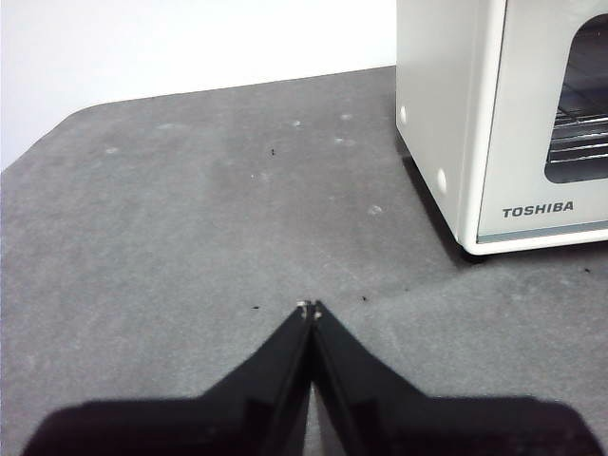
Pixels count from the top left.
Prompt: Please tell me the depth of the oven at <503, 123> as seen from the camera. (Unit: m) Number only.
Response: 0.216

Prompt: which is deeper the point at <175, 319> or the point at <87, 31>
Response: point at <87, 31>

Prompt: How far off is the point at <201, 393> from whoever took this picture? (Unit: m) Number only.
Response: 0.239

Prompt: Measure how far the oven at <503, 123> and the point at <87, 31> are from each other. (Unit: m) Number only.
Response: 0.669

